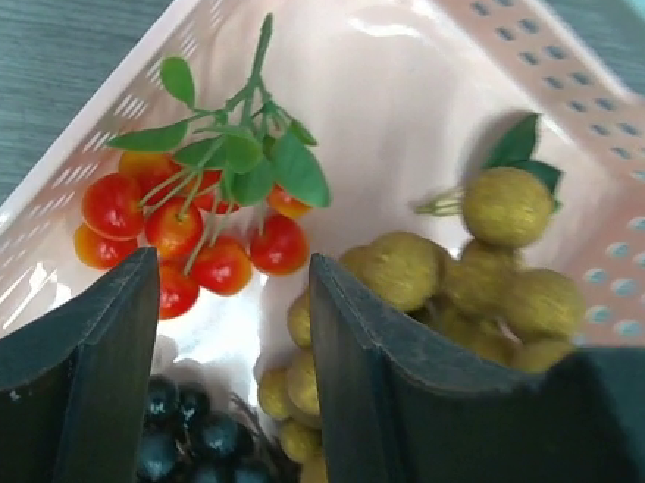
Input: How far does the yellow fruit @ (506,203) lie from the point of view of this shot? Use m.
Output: ~0.173 meters
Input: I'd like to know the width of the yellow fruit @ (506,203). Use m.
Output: ~0.027 meters
